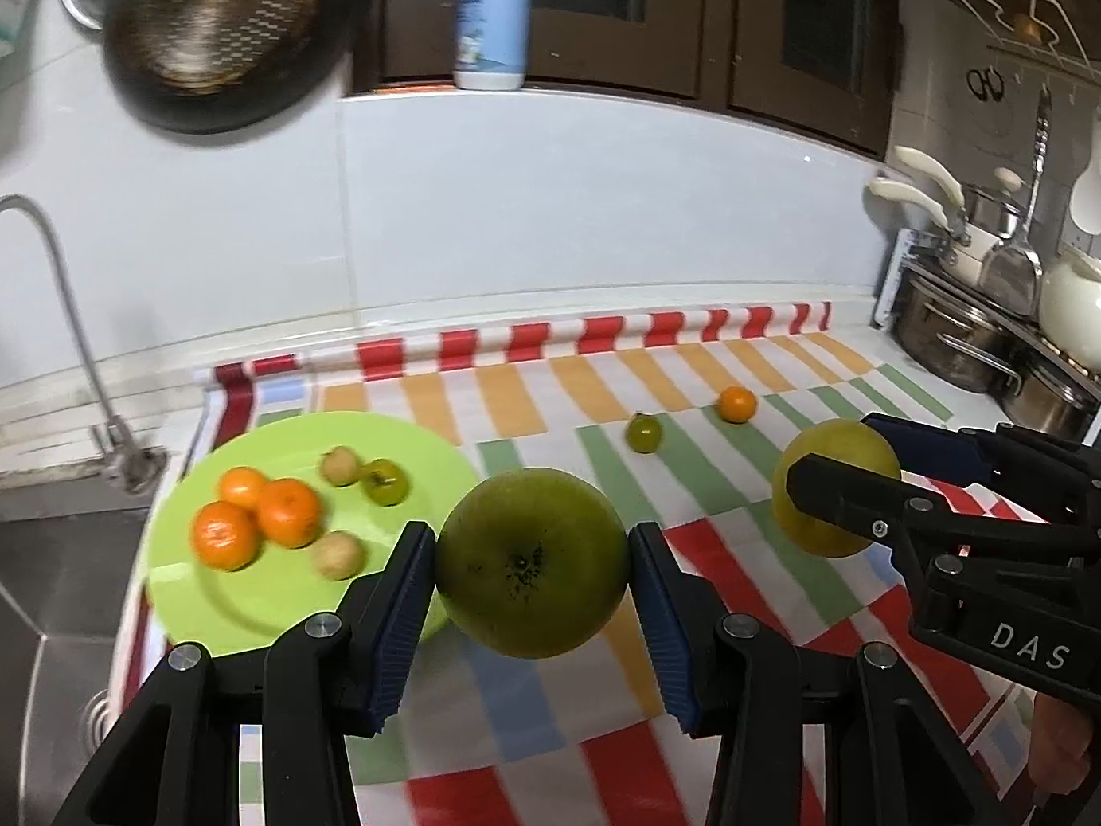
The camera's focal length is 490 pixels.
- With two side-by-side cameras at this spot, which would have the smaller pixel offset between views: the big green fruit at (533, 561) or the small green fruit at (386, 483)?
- The small green fruit
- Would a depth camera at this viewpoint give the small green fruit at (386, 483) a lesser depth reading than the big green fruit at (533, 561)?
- No
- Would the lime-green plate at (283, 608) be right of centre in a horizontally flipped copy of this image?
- Yes
